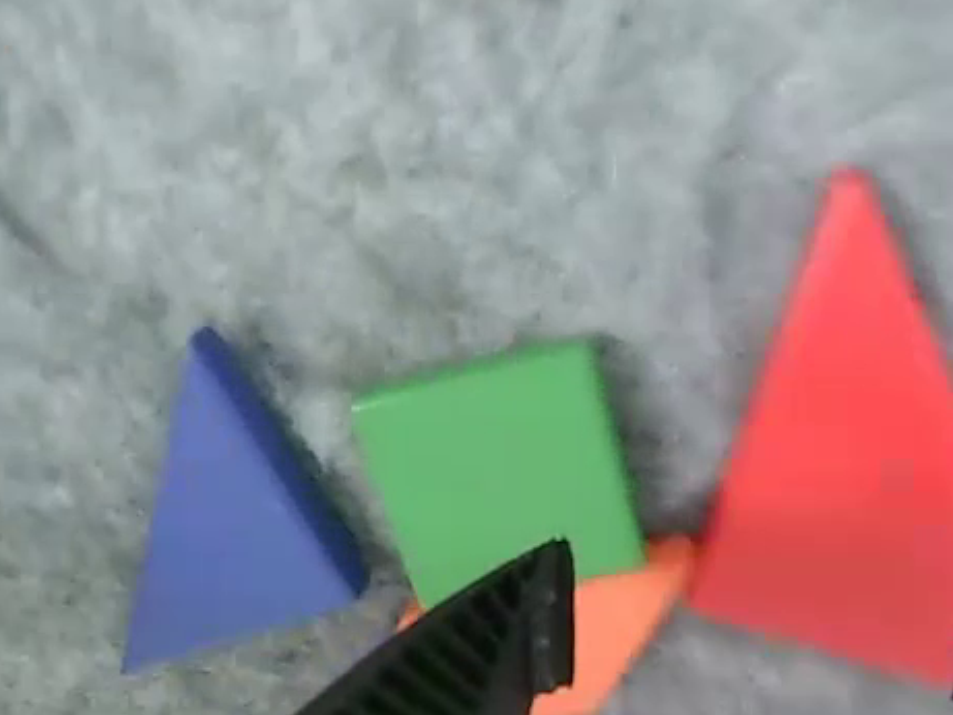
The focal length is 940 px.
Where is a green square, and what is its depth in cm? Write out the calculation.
Pixel: (497, 463)
Opposite edges: (383, 508), (621, 446)
Span in pixels = √((621 - 383)² + (508 - 446)²) = 246 px
Actual span ≈ 3.8 cm
Distance from the camera = focal length · actual span / span in pixels = 940 · 3.8 / 246 = 14.5 cm
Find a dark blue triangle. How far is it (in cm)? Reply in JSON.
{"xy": [234, 517], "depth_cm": 14.9}
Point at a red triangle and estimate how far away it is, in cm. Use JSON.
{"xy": [852, 468], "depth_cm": 14.2}
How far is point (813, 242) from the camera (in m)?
0.129
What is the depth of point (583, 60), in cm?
12.2
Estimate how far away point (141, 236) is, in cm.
13.7
